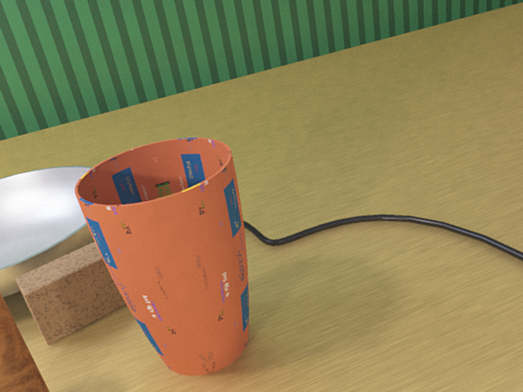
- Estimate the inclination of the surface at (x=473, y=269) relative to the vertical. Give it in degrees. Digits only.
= 90
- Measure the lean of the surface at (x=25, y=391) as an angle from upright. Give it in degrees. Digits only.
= 0
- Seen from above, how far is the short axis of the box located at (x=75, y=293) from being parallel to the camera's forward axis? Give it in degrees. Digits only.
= 37
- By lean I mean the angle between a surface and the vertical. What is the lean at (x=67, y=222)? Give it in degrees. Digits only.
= 62
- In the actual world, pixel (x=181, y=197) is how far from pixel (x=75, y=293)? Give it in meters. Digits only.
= 0.15
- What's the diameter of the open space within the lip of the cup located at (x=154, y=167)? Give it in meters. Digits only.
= 0.08
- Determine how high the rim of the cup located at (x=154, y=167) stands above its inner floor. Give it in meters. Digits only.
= 0.11
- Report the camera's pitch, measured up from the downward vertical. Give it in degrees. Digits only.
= 64
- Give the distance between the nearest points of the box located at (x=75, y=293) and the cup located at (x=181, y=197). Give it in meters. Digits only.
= 0.04
